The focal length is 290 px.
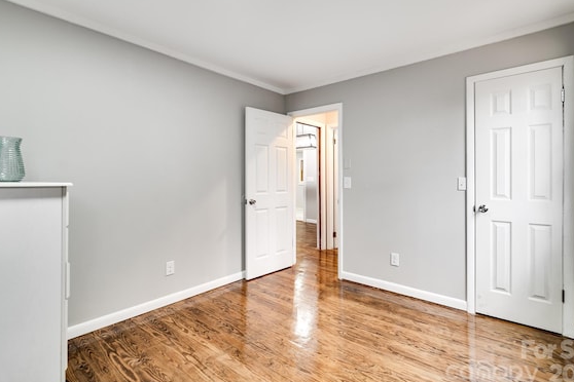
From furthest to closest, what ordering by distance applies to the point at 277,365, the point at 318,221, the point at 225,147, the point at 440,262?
the point at 318,221, the point at 225,147, the point at 440,262, the point at 277,365

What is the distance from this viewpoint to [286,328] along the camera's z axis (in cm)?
233

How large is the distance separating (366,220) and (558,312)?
66.3 inches

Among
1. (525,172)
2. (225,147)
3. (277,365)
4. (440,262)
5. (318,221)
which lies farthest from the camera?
(318,221)

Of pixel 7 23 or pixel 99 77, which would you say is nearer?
pixel 7 23

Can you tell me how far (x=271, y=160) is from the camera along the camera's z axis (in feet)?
12.0

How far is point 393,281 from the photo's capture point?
9.86ft

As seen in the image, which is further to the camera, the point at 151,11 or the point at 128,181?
the point at 128,181

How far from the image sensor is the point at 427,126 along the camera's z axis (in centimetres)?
272

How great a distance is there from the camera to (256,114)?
343 cm

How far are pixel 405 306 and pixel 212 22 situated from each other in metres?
2.98

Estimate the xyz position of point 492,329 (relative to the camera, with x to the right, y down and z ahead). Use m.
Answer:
(1.63, 1.09, 2.24)

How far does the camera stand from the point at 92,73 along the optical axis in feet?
7.47

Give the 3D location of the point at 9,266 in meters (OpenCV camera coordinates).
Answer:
(-1.30, 0.35, 1.42)

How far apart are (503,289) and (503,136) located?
128 centimetres

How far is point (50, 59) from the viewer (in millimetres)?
2092

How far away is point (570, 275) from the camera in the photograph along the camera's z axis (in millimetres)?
2058

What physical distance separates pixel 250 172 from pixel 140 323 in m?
1.81

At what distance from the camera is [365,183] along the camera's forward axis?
10.4 feet

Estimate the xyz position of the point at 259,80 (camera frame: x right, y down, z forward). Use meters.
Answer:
(-0.33, -1.38, 3.54)

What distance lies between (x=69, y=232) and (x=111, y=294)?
0.61 meters

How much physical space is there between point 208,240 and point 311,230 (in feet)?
12.8

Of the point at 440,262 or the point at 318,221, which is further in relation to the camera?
the point at 318,221
